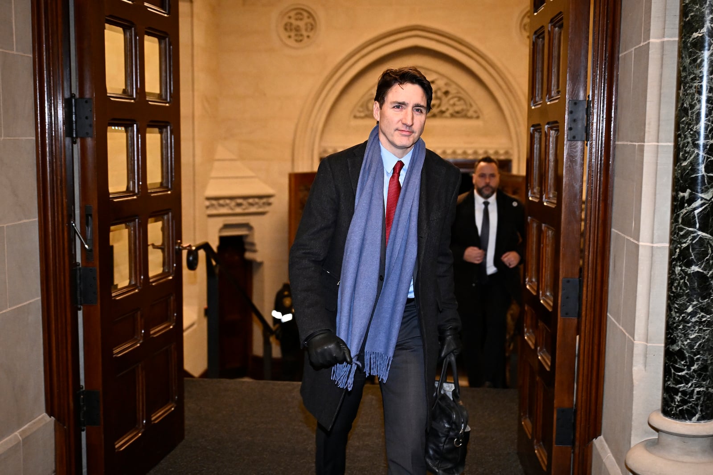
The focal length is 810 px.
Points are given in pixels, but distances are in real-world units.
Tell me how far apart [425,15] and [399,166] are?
202 inches

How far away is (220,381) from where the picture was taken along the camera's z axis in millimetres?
4676

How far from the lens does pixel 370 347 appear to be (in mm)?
2387

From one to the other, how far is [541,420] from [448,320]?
2.83ft

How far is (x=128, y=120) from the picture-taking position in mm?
3123

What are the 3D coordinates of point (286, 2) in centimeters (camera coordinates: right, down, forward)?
(-62, -211, 725)

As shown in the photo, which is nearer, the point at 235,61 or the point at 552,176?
the point at 552,176

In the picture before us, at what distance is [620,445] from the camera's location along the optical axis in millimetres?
2494

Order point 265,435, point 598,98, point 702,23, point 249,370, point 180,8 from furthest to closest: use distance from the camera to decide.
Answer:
1. point 249,370
2. point 180,8
3. point 265,435
4. point 598,98
5. point 702,23

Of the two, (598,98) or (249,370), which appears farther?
(249,370)

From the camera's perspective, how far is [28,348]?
2.82m

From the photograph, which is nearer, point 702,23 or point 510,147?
point 702,23

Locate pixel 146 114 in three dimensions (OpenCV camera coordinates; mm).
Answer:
(-848, -498, 3273)

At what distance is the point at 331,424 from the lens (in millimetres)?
2391

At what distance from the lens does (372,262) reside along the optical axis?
7.64 ft

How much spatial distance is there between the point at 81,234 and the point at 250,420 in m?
1.55

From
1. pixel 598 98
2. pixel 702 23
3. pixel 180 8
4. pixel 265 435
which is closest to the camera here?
pixel 702 23

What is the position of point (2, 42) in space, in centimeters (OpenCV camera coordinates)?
(-114, -63, 262)

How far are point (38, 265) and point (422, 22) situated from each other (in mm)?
5126

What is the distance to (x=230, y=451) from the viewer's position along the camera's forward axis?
12.0ft

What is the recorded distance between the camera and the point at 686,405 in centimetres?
220

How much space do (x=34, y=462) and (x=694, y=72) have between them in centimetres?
245

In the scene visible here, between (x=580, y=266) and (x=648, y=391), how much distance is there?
1.90 ft
